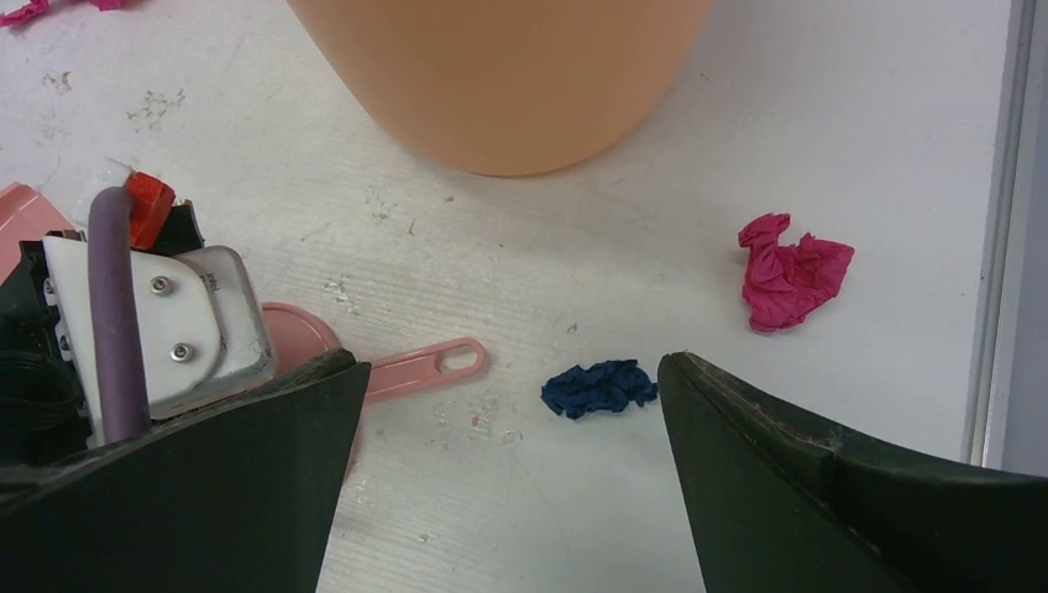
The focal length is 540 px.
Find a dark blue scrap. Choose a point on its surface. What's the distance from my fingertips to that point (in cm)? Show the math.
Where the fingertips would meet: at (509, 361), depth ≈ 14.9 cm
Dark blue scrap: at (613, 383), depth ≈ 28.3 cm
Forward = object depth − fingertip depth = 28.3 − 14.9 = 13.4 cm
Right of the fingertips ≈ 5.2 cm
Down from the fingertips ≈ 2.8 cm
Distance = √(forward² + right² + down²) = √(13.4² + 5.2² + 2.8²) = 14.6 cm
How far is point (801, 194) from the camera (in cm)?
31.8
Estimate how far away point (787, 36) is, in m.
0.34
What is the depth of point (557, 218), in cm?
31.9
